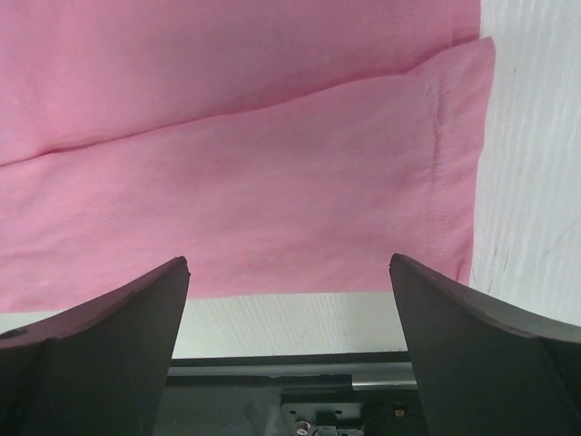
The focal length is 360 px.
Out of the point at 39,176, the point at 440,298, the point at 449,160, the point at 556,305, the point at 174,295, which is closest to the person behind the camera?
the point at 440,298

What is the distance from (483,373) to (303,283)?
148 millimetres

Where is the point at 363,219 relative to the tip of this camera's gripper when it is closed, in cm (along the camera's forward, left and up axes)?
(4.3, -4.0, 1.9)

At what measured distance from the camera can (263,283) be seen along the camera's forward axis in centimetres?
22.7

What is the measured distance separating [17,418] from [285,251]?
156 millimetres

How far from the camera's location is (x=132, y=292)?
0.10 metres

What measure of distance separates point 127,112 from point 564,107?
0.20 metres

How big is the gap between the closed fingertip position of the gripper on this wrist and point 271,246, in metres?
0.06

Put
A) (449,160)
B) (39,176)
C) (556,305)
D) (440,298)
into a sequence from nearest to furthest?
(440,298)
(449,160)
(39,176)
(556,305)

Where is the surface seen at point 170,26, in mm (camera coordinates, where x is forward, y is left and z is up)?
(151, 52, 84)

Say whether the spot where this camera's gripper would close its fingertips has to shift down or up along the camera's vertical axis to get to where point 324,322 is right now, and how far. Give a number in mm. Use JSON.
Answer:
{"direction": "down", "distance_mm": 53}

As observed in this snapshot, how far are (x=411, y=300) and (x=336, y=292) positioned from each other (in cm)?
10.1

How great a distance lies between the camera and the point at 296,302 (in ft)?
0.80

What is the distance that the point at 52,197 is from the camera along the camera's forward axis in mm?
205

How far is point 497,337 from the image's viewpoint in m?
0.07

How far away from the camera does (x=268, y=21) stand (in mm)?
146

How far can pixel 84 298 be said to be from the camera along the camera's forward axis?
0.835 feet

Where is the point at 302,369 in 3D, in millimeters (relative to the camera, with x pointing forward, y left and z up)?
(289, -9, -120)

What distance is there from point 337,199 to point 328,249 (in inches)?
1.33

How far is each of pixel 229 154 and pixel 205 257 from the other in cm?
7.2

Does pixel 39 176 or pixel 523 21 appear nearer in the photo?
pixel 523 21

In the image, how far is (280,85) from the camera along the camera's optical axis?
0.525ft

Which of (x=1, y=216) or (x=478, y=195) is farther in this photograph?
(x=1, y=216)

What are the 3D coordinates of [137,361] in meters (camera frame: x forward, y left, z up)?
(0.101, 0.044, -0.040)

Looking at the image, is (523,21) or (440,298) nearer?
(440,298)

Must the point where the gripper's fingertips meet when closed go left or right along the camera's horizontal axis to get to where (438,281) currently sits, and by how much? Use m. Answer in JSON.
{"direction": "right", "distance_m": 0.047}

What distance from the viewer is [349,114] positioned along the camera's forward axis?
16.1 cm
